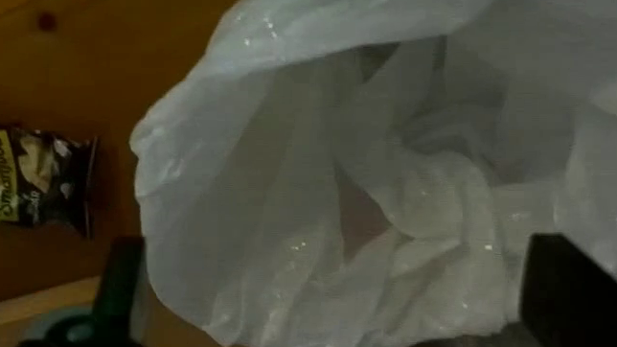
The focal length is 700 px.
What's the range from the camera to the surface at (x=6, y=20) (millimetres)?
620 mm
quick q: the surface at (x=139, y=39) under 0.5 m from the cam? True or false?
False
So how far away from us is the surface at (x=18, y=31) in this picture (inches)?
24.6 in
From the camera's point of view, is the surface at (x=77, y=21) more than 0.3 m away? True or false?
True
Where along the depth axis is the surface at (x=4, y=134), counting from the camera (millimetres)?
661 mm
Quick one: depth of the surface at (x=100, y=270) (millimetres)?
780 mm
